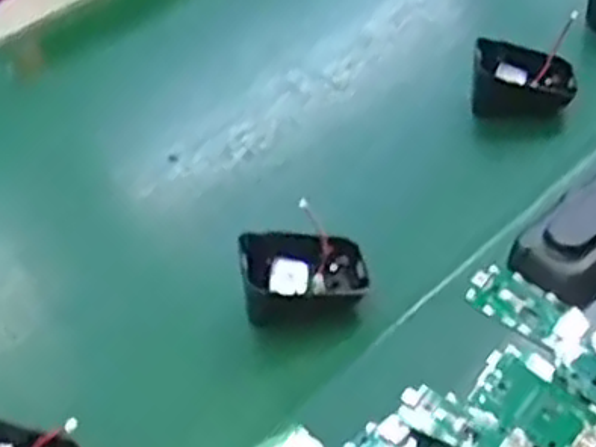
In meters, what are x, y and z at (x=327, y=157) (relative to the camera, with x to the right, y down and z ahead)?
(0.020, -0.045, 0.648)

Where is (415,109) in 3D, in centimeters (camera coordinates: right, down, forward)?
(8.0, -7.8, 64.7)

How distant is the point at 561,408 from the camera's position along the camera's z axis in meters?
0.455

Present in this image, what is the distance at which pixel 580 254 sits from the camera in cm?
49.7

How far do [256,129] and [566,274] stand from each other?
0.782 feet

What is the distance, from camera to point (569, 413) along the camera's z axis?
1.481ft

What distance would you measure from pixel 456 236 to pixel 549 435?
0.219 m

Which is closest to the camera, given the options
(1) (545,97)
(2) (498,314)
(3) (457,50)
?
(2) (498,314)

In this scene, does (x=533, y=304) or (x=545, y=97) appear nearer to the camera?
(x=533, y=304)

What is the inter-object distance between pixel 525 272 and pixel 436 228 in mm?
133

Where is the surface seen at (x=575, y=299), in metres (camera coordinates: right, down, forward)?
(0.151, 0.042, 0.510)

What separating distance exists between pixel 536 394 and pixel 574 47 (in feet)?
0.941

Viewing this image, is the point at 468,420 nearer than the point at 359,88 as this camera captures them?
Yes

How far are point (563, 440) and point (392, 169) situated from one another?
0.834ft

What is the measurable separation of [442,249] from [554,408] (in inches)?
8.18

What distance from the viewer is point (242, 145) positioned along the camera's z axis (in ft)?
2.063

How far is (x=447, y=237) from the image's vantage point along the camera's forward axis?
0.647m

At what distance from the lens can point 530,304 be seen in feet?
1.663

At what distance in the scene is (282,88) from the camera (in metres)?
0.670

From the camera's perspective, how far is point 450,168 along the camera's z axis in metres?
0.645

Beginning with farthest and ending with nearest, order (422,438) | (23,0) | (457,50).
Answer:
(23,0) > (457,50) > (422,438)

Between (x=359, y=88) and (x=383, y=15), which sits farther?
(x=383, y=15)

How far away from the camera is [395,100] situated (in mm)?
653
